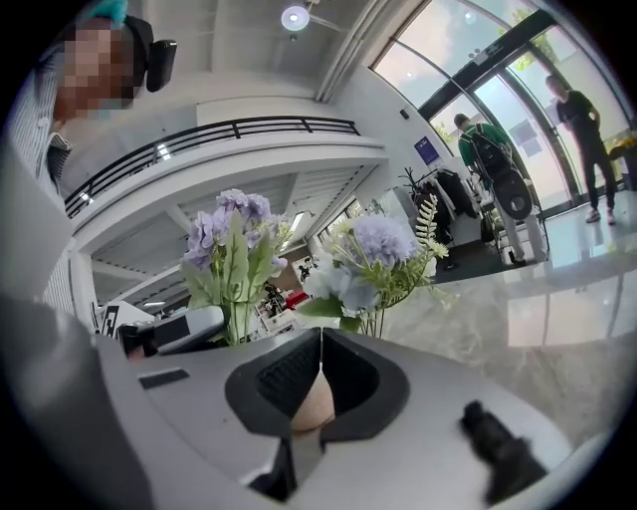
1. Check whether the distance from the camera to the blue wall sign is below 4 m. Answer in JSON.
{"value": true}
